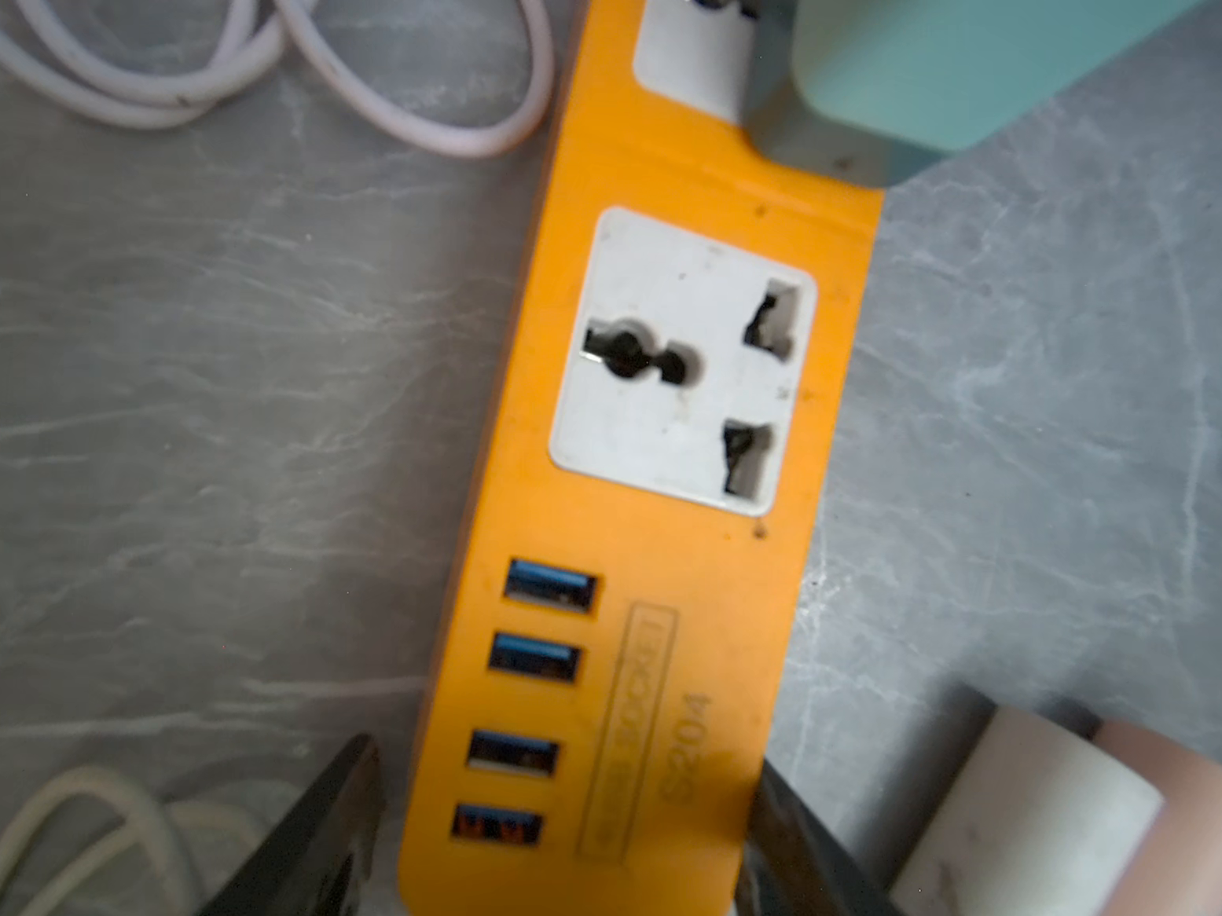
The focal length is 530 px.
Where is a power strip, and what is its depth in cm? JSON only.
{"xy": [616, 623], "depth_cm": 7.2}
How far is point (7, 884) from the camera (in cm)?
9.2
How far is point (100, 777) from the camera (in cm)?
9.2
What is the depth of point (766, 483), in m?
0.075
